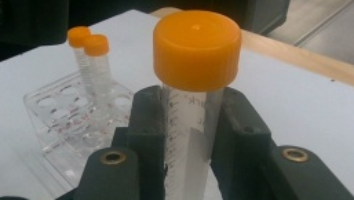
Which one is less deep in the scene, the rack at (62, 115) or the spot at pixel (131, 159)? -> The spot at pixel (131, 159) is closer to the camera.
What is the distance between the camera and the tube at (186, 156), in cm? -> 8.7 centimetres from the camera.
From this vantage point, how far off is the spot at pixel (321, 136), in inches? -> Estimated at 13.3 inches.
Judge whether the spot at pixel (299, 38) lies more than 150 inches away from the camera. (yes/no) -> No
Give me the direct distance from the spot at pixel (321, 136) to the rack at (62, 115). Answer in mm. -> About 274 millimetres.
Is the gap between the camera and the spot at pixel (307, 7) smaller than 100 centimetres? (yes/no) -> No
